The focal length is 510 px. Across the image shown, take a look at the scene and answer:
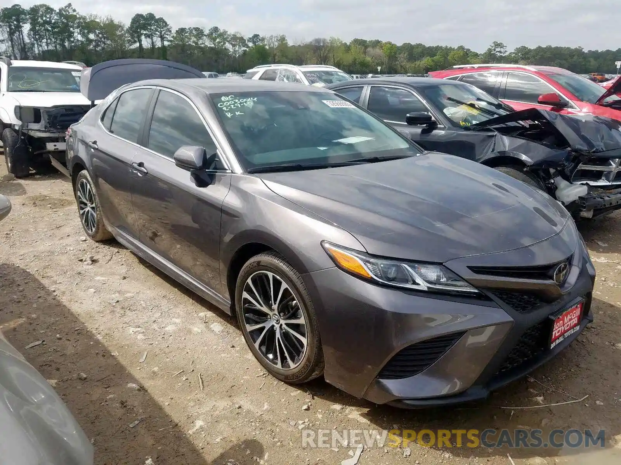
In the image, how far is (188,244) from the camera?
10.8ft

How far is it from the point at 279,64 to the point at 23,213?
9682 mm

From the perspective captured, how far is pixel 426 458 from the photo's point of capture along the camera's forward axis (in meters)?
2.35

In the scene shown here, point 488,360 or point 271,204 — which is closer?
point 488,360

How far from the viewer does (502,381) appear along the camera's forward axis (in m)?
2.36

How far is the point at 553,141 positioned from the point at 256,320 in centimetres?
388

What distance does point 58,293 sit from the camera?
159 inches

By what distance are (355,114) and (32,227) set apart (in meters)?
3.90

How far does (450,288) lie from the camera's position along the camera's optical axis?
2.24m

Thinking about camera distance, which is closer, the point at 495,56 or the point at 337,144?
the point at 337,144

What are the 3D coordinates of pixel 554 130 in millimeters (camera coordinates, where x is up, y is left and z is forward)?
(1031, -2458, 5133)

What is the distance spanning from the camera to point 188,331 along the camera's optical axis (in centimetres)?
348

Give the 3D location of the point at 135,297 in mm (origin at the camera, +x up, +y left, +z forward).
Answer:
(-507, 1363, 3971)

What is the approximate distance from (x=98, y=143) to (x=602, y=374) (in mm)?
4088

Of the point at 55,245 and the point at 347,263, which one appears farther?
the point at 55,245

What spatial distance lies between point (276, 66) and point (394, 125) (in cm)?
907

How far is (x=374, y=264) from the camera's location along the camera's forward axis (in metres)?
2.29

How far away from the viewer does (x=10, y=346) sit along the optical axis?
1.84m

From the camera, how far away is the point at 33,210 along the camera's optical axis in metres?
6.26

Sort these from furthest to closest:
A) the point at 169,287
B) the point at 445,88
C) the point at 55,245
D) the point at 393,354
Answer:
the point at 445,88
the point at 55,245
the point at 169,287
the point at 393,354

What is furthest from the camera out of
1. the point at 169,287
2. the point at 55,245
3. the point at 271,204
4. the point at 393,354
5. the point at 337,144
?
the point at 55,245

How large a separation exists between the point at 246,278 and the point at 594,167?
158 inches

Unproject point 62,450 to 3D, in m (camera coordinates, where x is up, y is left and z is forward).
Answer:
(-0.63, 0.72, 1.48)
